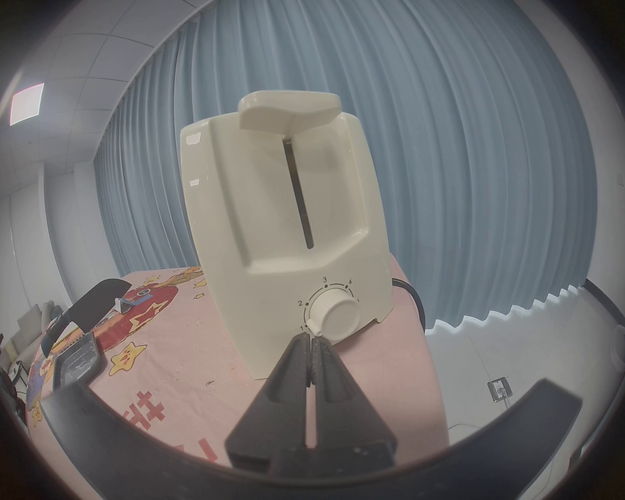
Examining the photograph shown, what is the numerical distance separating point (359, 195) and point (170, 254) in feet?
5.764

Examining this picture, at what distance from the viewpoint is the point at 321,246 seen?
0.324 ft

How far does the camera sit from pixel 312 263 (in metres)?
0.094

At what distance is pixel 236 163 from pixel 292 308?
8.1 centimetres

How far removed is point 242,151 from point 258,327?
0.092 m

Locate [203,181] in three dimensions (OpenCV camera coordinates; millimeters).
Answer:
(-50, -32, 67)

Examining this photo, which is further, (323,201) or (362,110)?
(362,110)

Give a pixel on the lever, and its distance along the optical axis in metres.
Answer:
(290, 110), 0.055 metres

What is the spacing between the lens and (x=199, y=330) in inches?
6.18

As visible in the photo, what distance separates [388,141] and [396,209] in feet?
0.980

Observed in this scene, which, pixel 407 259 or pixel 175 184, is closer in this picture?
pixel 407 259

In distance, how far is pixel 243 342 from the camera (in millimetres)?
87

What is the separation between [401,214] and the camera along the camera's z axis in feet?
2.299

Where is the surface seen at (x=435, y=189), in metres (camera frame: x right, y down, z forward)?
(0.534, -0.262, 0.613)

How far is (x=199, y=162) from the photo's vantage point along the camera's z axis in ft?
0.209

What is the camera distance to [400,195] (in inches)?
26.45

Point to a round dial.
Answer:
(334, 310)

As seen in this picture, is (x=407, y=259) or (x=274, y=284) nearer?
(x=274, y=284)

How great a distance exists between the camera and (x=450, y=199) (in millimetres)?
608
